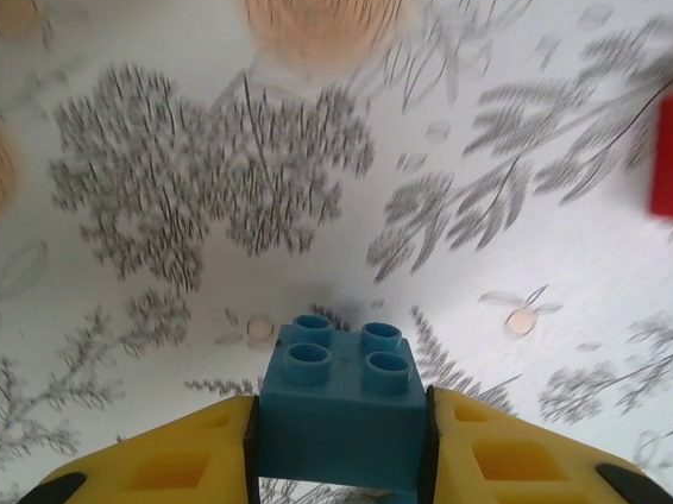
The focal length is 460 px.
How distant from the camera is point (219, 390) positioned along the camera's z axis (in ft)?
0.440

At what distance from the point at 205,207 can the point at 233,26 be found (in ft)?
0.153

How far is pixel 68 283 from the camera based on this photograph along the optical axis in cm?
12.8

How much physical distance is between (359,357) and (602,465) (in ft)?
0.159

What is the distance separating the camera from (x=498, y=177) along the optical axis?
123 millimetres

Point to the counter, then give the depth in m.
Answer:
(183, 142), 0.121 m

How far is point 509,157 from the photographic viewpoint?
4.82 inches

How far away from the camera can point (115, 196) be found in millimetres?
124

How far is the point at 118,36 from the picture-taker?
0.380ft

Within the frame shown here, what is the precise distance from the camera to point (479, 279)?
129 mm

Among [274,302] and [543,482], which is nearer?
[543,482]

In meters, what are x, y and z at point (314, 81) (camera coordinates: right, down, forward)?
(-0.006, -0.044, 0.118)

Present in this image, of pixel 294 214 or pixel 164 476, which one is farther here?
pixel 294 214

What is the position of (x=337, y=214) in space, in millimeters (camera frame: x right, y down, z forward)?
(0, -10, 125)

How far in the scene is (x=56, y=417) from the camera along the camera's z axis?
0.135m

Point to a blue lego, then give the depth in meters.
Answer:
(341, 373), 0.092 meters

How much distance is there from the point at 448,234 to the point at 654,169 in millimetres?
57

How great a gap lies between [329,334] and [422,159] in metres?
0.052

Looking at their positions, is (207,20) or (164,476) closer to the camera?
(164,476)
